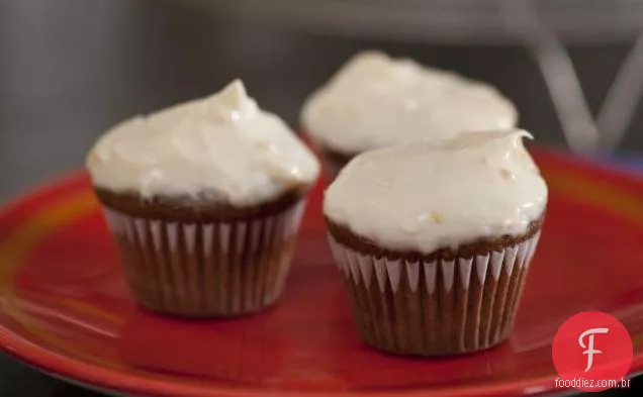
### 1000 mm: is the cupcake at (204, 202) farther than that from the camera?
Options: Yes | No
No

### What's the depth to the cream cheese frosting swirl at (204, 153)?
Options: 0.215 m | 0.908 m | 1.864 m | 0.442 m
0.442 m

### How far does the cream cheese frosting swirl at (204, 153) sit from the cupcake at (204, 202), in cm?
1.5 cm

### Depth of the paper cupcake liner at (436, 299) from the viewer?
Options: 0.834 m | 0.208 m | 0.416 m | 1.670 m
0.416 m

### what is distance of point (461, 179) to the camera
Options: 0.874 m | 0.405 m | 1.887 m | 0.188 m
0.405 m

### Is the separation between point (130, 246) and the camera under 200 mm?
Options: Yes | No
No

